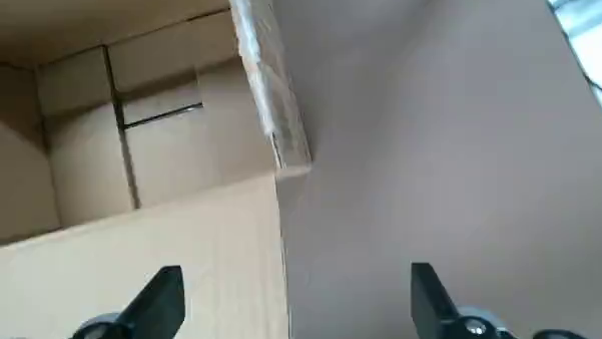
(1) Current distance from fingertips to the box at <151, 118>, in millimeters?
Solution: about 406 millimeters
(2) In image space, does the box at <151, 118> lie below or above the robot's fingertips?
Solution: above
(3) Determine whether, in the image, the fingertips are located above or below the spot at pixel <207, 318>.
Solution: above
